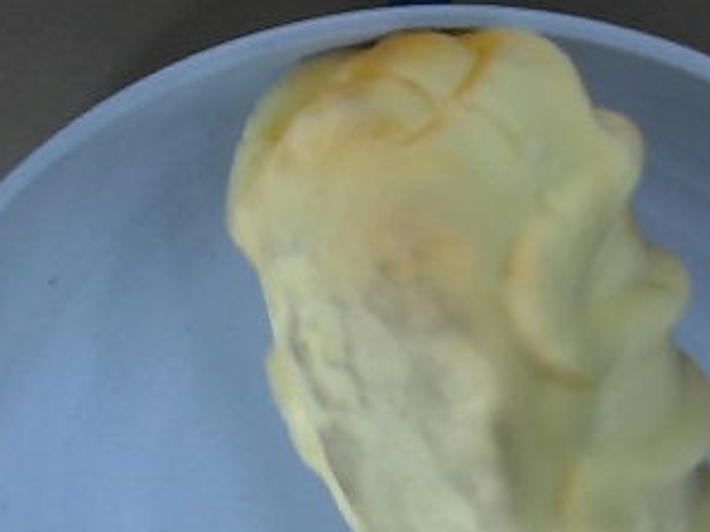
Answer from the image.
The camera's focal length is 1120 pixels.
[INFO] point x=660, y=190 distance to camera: 8 inches
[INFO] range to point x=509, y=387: 6 inches
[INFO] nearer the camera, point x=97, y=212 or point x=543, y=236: point x=543, y=236
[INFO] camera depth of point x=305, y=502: 8 inches
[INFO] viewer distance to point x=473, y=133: 6 inches
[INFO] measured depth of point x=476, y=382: 6 inches
